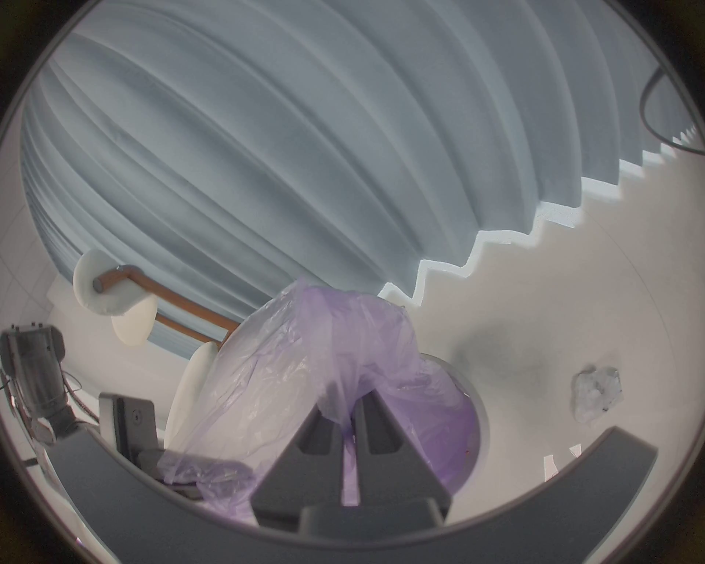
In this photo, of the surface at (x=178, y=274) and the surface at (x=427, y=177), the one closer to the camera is the surface at (x=427, y=177).
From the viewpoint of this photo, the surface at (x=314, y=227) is 20.0 inches away.
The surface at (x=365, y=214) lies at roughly 17.8 inches from the camera.
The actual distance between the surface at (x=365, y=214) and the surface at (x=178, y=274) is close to 32.7 inches.
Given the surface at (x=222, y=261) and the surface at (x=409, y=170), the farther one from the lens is the surface at (x=222, y=261).
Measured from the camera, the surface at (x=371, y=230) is 18.1 inches away.
